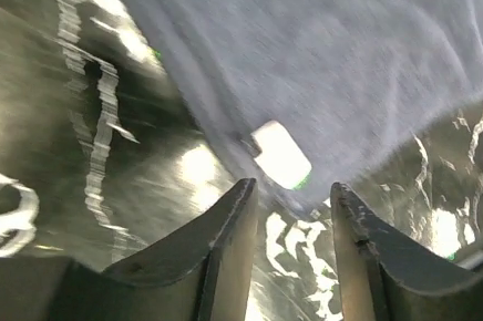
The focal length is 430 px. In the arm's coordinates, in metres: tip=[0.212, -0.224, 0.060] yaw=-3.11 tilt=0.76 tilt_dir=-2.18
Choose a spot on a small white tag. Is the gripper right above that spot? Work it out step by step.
Small white tag: pixel (281, 159)
Going straight down, the gripper lands at: (238, 153)
Error right in the picture ≈ 0.020 m
Error up in the picture ≈ -0.005 m
Picture right, in the arm's axes = (cos(yaw), sin(yaw)) = (cos(-3.11), sin(-3.11)) = (-1.000, -0.032)
Picture up, in the arm's axes = (-sin(yaw), cos(yaw)) = (0.032, -1.000)
Move = error right · picture right + error up · picture up = 0.020 · (-1.000, -0.032) + (-0.005) · (0.032, -1.000) = (-0.020, 0.004) m
New position = tip + move = (0.212, -0.224) + (-0.020, 0.004) = (0.192, -0.220) m
Length of the move = √((-0.020)² + 0.004²) = 0.02040 m
Lined up (within 0.02 m)? 0.02040 ≥ 0.02, so no
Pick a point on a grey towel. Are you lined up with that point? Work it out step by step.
Grey towel: pixel (338, 4)
Going straight down, the gripper lands at: (238, 153)
Error right in the picture ≈ 0.049 m
Error up in the picture ≈ 0.064 m
Picture right, in the arm's axes = (cos(yaw), sin(yaw)) = (cos(-3.11), sin(-3.11)) = (-1.000, -0.032)
Picture up, in the arm's axes = (-sin(yaw), cos(yaw)) = (0.032, -1.000)
Move = error right · picture right + error up · picture up = 0.049 · (-1.000, -0.032) + 0.064 · (0.032, -1.000) = (-0.047, -0.066) m
New position = tip + move = (0.212, -0.224) + (-0.047, -0.066) = (0.165, -0.290) m
Length of the move = √((-0.047)² + (-0.066)²) = 0.081 m
Lined up (within 0.02 m)? 0.081 ≥ 0.02, so no
